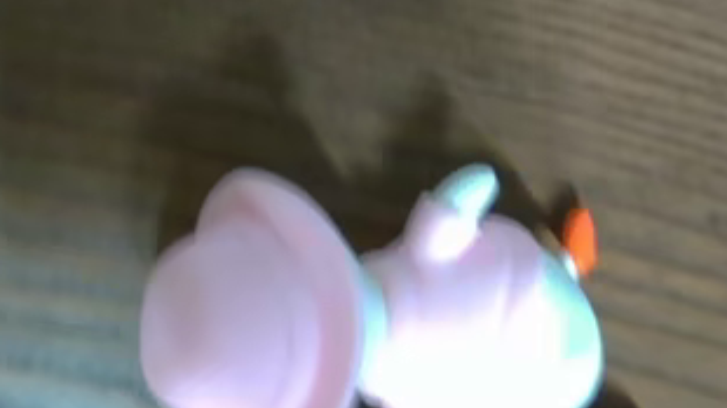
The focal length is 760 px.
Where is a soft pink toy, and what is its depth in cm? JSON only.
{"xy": [444, 327], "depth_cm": 17.2}
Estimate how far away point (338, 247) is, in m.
0.150
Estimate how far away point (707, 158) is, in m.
0.229
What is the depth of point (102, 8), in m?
0.190
